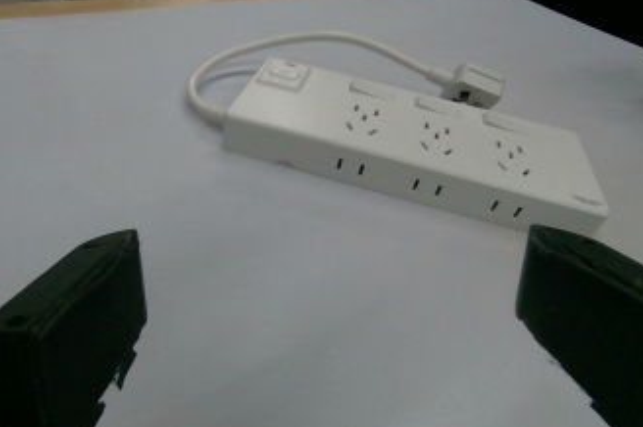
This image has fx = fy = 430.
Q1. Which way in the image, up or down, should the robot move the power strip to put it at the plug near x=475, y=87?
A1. up

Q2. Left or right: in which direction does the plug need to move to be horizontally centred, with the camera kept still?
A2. left

